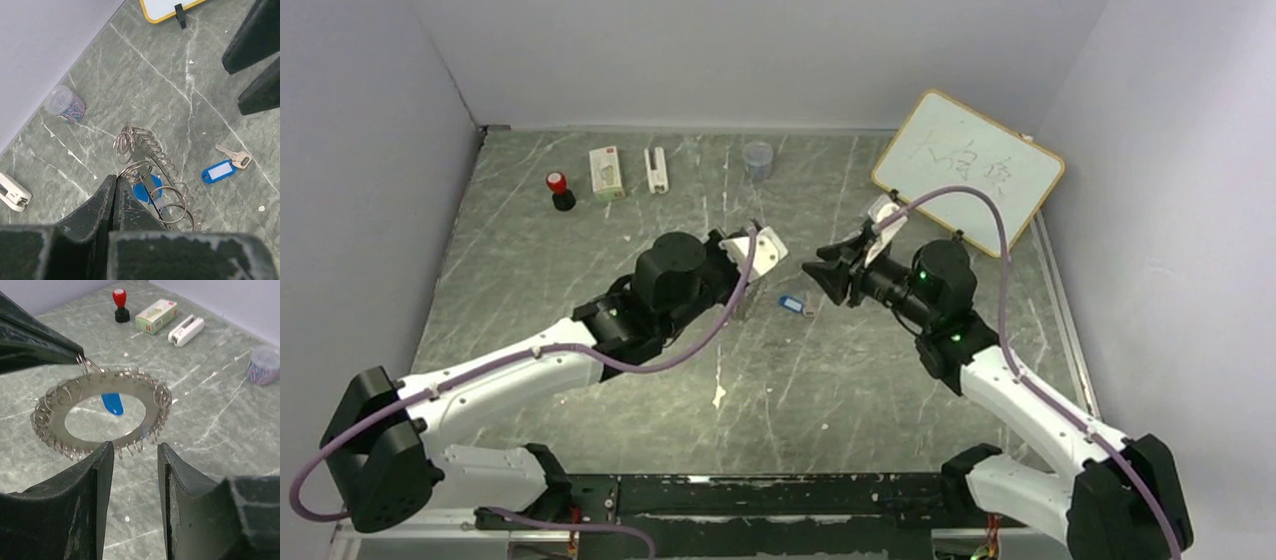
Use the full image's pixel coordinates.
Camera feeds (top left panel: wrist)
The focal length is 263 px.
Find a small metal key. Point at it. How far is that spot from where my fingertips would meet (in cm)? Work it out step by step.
Where the fingertips would meet: at (131, 183), depth ~ 14.9 cm
Small metal key: at (237, 158), depth ~ 35.2 cm
Forward = object depth - fingertip depth = 35.2 - 14.9 = 20.3 cm
Right of the fingertips ~ 14.5 cm
Down from the fingertips ~ -0.7 cm
Total distance = sqrt(forward**2 + right**2 + down**2) = sqrt(20.3**2 + 14.5**2 + (-0.7)**2) = 25.0 cm
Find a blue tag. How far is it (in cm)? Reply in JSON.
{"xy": [221, 169], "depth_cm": 35.7}
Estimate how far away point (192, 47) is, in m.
0.464
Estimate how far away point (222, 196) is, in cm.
34.4
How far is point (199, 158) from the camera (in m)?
0.379
